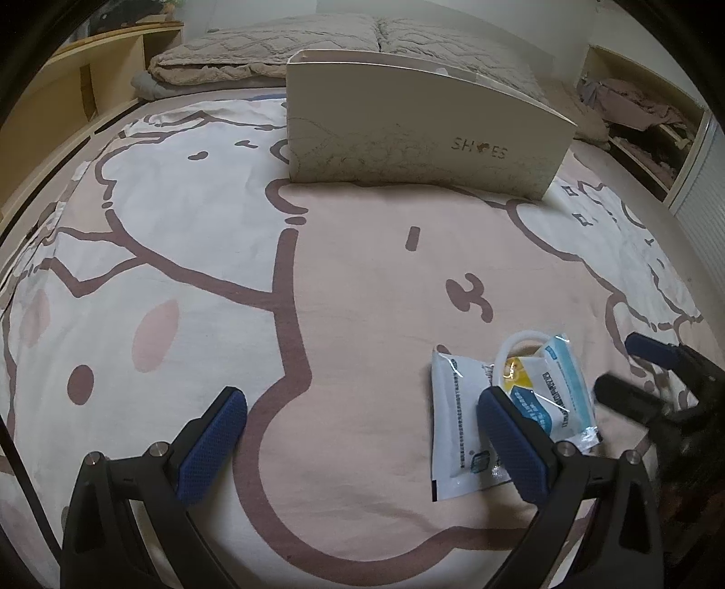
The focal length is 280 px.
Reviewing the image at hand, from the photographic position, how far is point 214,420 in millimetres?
81

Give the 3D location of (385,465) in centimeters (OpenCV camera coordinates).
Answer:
(1.0, 6.1, 9.8)

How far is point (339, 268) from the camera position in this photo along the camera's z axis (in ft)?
0.53

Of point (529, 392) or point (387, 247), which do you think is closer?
point (529, 392)

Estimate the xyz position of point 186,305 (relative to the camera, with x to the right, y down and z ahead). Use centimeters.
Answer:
(-9.6, -0.3, 13.3)

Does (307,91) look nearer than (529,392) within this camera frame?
No

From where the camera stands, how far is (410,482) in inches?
3.69

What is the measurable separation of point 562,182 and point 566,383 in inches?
15.67

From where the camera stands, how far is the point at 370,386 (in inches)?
4.74

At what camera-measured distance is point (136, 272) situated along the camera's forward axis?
142 mm

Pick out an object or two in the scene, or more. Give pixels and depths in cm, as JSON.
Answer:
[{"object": "shoe box", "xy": [422, 132], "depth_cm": 20.3}]

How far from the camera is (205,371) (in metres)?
0.11

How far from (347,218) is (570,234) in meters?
0.24

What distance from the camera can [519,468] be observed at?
6.7 cm

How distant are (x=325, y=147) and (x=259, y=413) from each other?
0.687 feet

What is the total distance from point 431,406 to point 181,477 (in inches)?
4.02

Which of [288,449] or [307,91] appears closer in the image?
[288,449]

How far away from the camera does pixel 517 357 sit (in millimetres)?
127
